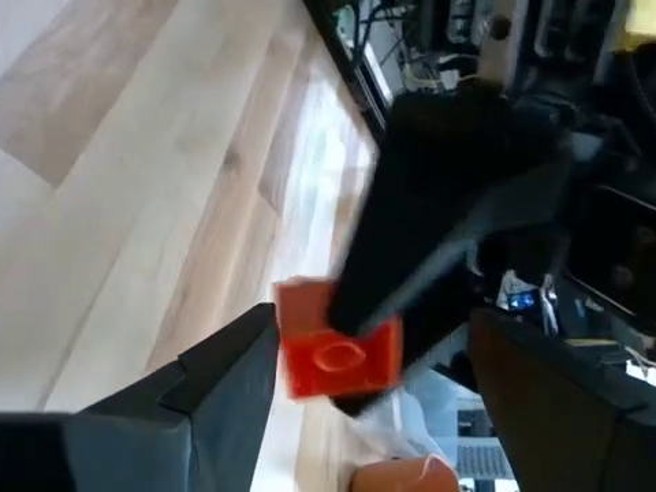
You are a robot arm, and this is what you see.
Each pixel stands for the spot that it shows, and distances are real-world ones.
The segment joining the point at 365,112 and the point at 518,386 has a length of 63.0 centimeters.
Of the point at 365,112 and the point at 152,28, the camera is closer to the point at 152,28.
The point at 541,47 lies at a distance from the point at 49,168 of about 21.9 centimeters.
Looking through the camera, the point at 160,201 is about 28.0 centimeters away.
A string stretched from the point at 160,201 to the point at 141,168 would measure 2.3 centimeters.
In camera coordinates, the point at 49,168 has a depth of 21.8 centimeters.
